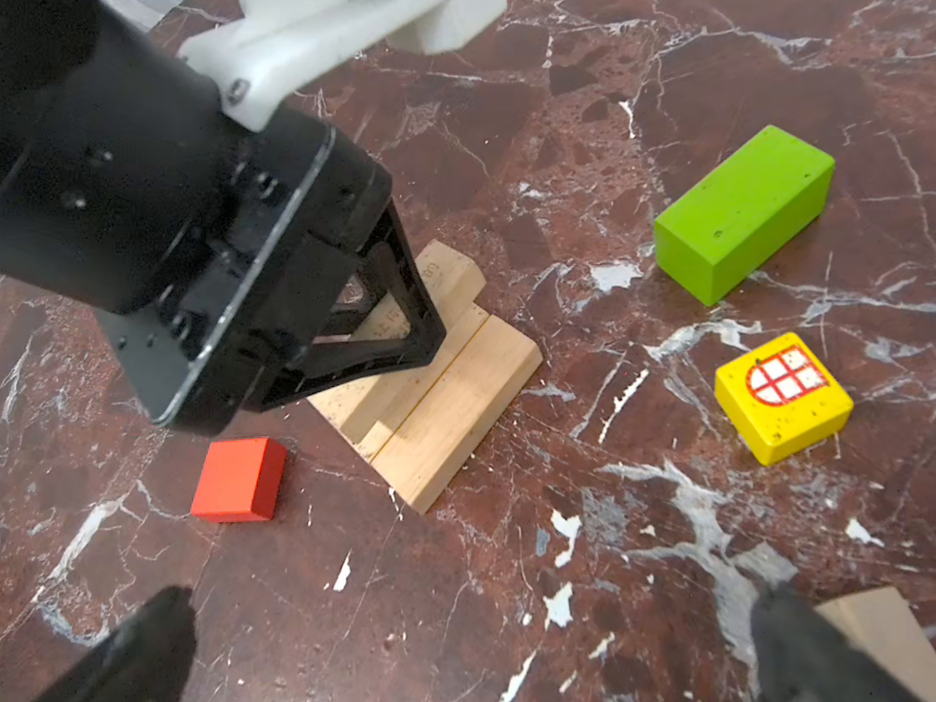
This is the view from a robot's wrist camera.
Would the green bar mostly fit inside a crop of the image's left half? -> no
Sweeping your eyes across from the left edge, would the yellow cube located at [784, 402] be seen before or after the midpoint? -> after
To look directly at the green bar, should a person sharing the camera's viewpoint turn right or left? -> right
